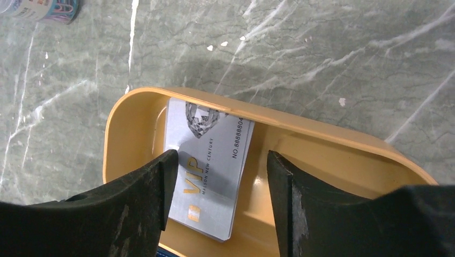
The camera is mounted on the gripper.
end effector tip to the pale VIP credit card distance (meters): 0.019
